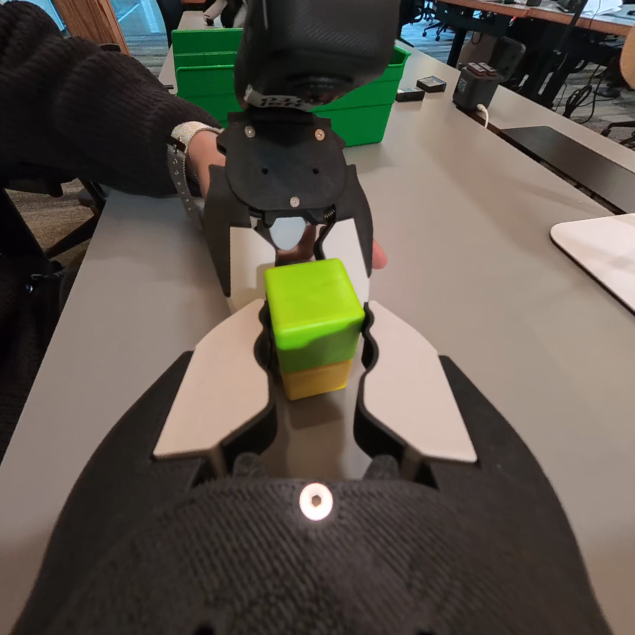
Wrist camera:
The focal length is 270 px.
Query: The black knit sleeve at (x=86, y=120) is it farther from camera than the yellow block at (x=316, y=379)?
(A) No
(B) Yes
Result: (B)
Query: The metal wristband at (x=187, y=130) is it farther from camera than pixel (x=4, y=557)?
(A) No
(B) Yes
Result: (B)
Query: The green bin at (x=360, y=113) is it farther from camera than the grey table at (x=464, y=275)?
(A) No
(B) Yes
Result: (B)
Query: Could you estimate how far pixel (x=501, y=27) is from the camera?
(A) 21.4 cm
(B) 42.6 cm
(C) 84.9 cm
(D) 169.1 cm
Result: (D)
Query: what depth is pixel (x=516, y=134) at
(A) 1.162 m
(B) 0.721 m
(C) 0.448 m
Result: (C)
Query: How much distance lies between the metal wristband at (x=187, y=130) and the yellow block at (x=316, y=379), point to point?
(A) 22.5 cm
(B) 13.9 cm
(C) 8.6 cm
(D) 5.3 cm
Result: (A)
